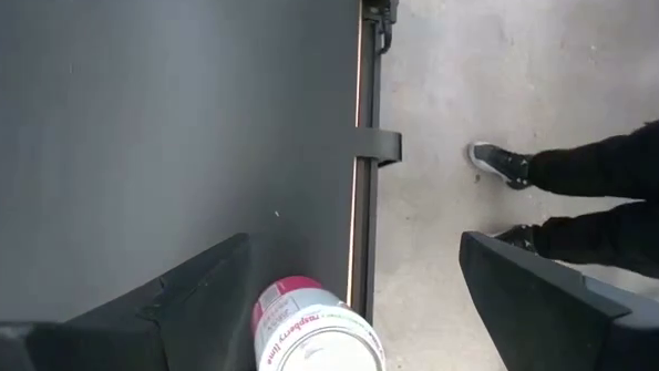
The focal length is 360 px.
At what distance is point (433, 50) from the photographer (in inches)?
51.83

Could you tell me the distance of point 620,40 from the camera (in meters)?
1.571

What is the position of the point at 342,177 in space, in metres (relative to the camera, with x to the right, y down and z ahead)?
(0.011, -0.007, 0.316)

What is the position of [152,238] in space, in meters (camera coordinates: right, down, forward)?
(-0.136, 0.041, 0.272)

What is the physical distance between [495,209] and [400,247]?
40.7 centimetres

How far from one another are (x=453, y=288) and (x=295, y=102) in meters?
1.132

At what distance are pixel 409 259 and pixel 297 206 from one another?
99.3cm

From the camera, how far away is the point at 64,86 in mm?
265

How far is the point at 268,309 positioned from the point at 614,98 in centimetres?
186.0

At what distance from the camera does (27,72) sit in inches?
10.18

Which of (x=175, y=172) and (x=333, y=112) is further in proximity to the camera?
(x=333, y=112)

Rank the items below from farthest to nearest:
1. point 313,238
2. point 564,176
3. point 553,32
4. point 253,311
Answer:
point 553,32 → point 564,176 → point 313,238 → point 253,311

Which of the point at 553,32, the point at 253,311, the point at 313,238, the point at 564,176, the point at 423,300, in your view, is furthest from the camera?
the point at 553,32

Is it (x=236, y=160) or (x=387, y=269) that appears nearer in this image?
(x=236, y=160)

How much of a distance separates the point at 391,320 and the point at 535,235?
1.790 feet

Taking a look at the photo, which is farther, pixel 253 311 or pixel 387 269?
pixel 387 269

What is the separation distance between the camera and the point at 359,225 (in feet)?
1.047

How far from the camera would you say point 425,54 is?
1.306 m

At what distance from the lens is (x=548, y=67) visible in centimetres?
145.5

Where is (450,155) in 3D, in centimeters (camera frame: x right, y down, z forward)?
(43.4, -10.8, 130.0)

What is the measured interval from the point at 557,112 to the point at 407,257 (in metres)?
0.876

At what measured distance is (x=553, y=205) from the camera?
1.396 meters

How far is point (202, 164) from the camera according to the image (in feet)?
0.939
